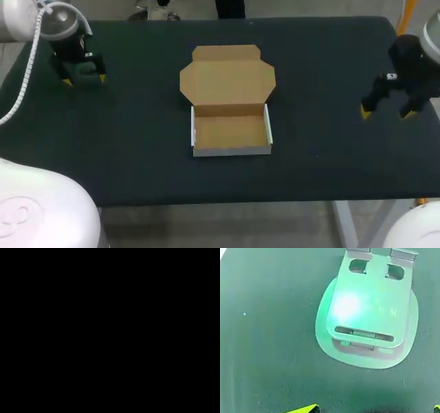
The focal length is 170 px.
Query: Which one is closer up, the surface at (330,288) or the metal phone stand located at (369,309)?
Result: Between the surface at (330,288) and the metal phone stand located at (369,309), the one more in the foreground is the metal phone stand located at (369,309).
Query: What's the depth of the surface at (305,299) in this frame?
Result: In camera coordinates, the surface at (305,299) has a depth of 14.6 centimetres.
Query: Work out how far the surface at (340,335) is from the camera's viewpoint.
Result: Along the camera's viewing axis, the surface at (340,335) is 11.4 centimetres out.
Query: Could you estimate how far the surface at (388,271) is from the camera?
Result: The camera is separated from the surface at (388,271) by 12.0 centimetres.
